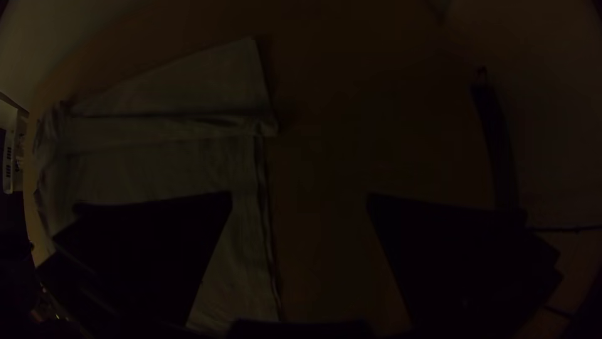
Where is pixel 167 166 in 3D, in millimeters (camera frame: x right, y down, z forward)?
(-159, 27, 223)

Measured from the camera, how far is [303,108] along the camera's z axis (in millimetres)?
238

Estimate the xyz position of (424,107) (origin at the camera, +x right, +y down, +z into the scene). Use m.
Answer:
(0.158, -0.046, 0.240)

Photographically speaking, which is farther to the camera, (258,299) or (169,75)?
(169,75)

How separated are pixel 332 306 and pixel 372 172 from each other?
0.534 feet

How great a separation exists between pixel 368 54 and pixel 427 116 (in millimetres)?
110

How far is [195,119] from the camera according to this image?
231 millimetres

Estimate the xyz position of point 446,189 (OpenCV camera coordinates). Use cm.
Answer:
(18.0, 5.8, 21.7)

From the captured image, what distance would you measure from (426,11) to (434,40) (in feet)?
0.237

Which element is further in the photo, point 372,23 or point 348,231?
point 372,23

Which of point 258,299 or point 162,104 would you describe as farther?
point 162,104

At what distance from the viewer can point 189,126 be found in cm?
22.9

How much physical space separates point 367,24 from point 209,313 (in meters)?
0.441

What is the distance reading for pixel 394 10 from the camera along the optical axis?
276mm

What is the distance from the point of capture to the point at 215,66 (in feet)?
0.810

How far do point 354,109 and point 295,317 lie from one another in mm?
254

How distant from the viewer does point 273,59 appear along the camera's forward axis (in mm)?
252

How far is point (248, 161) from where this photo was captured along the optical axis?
22.4 cm

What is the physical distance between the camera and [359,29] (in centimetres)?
26.4

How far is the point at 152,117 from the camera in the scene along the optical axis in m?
0.233

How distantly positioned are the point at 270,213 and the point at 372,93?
17.8 cm
